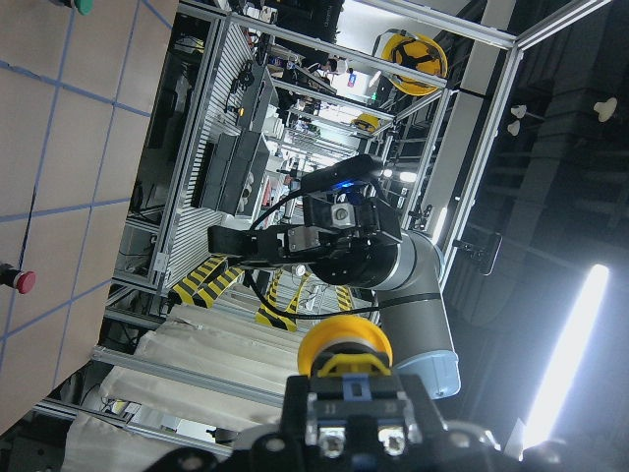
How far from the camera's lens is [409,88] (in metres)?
1.86

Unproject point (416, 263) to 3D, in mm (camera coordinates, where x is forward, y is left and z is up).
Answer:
(486, -106, -27)

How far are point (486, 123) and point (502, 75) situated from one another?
0.13 m

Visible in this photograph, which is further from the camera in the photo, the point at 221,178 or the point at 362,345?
the point at 221,178

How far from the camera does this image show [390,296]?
0.50 metres

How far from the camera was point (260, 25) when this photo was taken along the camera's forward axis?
5.844ft

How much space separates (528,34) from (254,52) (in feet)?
5.61

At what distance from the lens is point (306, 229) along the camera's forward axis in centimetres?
36.7

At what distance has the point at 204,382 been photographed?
151.1 centimetres

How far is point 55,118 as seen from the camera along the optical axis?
0.81 m

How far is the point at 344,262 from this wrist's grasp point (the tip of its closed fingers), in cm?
22.1

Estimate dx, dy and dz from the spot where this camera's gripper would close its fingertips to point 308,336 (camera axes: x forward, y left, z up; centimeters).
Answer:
(2.7, 1.6, 1.7)

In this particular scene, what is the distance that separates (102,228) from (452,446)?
3.921ft

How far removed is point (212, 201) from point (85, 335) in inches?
35.11

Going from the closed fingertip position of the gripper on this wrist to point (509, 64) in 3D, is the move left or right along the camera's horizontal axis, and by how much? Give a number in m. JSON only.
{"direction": "right", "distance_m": 0.484}

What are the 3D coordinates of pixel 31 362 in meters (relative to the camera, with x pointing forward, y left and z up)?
(0.986, 0.619, -0.270)

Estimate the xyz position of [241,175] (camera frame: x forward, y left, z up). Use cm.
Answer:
(201.4, 33.6, 27.6)

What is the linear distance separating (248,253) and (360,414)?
0.877 ft

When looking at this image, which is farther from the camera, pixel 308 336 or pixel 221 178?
pixel 221 178

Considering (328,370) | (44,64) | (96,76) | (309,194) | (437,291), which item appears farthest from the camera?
(96,76)

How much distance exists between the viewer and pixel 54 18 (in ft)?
2.40

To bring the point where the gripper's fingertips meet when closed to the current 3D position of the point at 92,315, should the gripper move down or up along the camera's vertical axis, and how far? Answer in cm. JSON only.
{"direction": "down", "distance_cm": 15.6}

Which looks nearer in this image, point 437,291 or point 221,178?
point 437,291

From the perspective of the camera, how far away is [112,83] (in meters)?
0.99

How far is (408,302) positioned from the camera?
1.634 feet

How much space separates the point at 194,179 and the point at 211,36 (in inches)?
22.46

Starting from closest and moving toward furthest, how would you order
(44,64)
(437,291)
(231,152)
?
1. (437,291)
2. (44,64)
3. (231,152)
